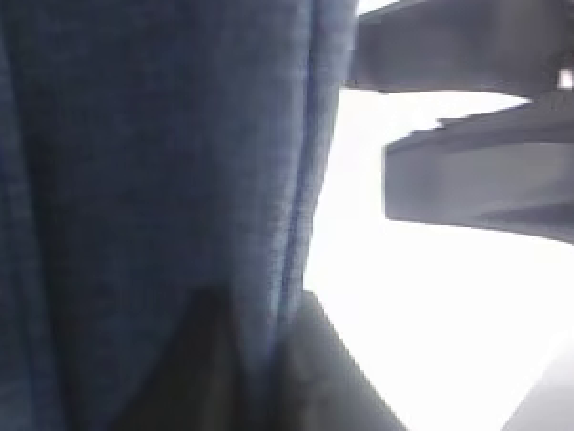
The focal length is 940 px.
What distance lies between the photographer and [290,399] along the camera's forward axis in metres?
0.093

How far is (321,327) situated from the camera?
0.350 ft

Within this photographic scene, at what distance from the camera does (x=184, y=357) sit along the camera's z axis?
0.324 ft

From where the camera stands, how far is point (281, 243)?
11.0cm

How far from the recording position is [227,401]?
95mm

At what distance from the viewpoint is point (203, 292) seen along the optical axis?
4.55 inches
